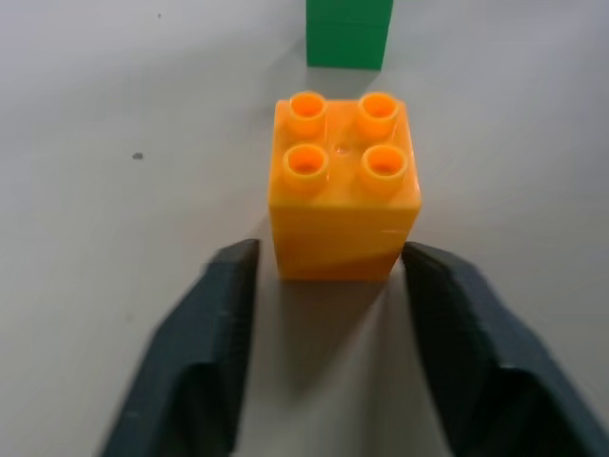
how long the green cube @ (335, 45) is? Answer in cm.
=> Somewhere around 3.1 centimetres.
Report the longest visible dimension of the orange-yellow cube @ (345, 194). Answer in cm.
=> Around 4.7 centimetres long.
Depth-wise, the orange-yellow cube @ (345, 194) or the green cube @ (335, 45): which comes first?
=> Should be the orange-yellow cube.
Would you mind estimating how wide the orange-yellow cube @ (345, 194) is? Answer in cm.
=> Best guess: 3.3 centimetres.
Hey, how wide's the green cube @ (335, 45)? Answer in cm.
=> The green cube @ (335, 45): about 1.7 centimetres.
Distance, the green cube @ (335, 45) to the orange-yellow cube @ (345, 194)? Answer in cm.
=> Roughly 9.4 centimetres.
